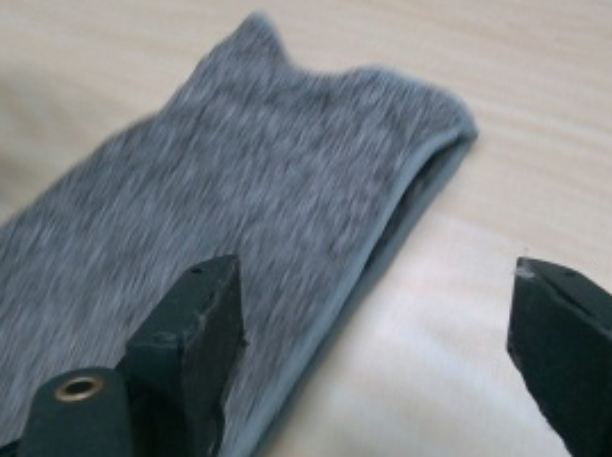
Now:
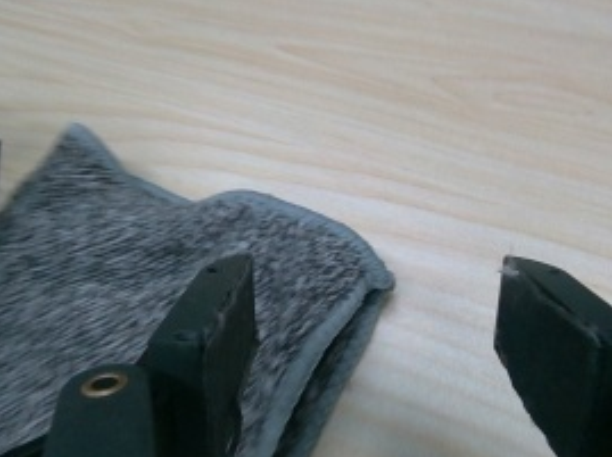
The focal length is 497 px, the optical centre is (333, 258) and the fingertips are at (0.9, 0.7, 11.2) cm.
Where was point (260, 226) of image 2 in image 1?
[386, 87]
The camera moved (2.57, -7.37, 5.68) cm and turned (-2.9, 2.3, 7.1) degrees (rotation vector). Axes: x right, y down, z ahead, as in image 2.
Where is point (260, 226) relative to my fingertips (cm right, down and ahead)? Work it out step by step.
Same point in image 1: (386, 87)
Lens distortion: small
With the camera's turn undone = (386, 87) rotated by (2.9, -2.3, -7.1) degrees = (343, 55)
Disparity in y = 55 - 226 = -171 px
Pixels from centre = 55 - 258 = -203 px
Depth = (focal length * move down - pixels from centre * move ahead) / disparity = (497 * (-7.37) - (-203) * 5.68) / (-171) = (-3662.89 - (-1153.04)) / (-171) = -2509.85 / (-171) = 14.7 cm
Right of the camera = (x - centre x) * depth / focal length = (260 - 333) * 14.7 / 497 = -2.2 cm
Down from the camera = (y - centre y) * depth / focal length = (226 - 258) * 14.7 / 497 = -0.9 cm
Offset = (right, down, depth) - fingertips = (-2.2, -0.9, 14.7) - (0.9, 0.7, 11.2) = (-3.1, -1.6, 3.5) cm
Between the fingers? no
